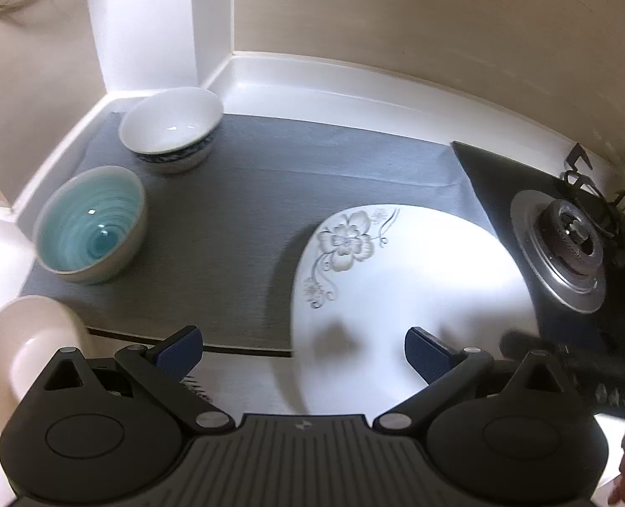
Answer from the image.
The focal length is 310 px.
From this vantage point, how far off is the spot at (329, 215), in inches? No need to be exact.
~13 in

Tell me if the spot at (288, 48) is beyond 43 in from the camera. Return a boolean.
false

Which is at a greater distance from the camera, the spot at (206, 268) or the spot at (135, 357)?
the spot at (206, 268)

